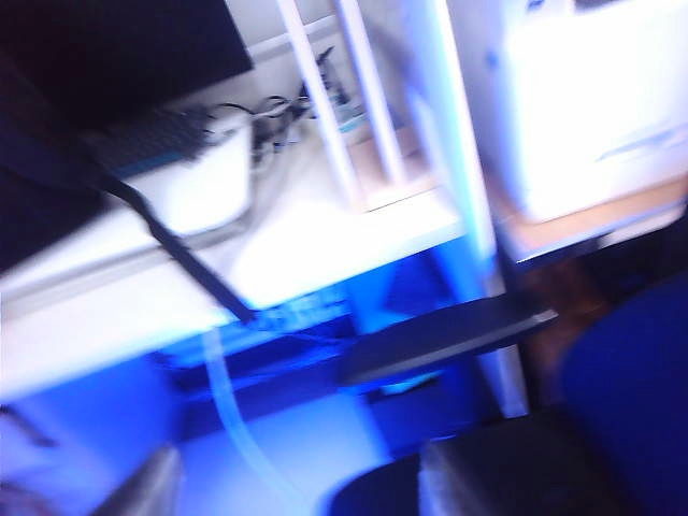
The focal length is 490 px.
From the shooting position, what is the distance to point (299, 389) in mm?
1482

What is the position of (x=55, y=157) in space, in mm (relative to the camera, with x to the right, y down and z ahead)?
(-419, -141, 699)

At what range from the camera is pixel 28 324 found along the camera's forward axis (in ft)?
2.40

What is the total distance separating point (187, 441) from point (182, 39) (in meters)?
1.11

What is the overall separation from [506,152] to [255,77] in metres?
0.64

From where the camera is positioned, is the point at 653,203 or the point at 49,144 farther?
the point at 49,144

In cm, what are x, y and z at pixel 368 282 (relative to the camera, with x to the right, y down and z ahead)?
(3.7, 5.2, 98.5)

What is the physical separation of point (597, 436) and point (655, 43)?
42.9 cm

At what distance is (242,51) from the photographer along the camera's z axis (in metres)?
0.91

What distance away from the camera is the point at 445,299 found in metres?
0.87

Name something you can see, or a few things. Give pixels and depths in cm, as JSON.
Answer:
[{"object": "dark mass", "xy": [22, 204], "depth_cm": 69.9}]

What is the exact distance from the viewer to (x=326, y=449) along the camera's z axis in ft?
4.22

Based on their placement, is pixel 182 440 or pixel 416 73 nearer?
pixel 416 73

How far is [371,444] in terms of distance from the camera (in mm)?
1254

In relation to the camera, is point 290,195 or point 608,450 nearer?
point 608,450

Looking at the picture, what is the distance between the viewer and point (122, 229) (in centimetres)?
74.7

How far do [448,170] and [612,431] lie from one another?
0.34m

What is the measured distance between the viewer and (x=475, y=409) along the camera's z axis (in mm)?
689
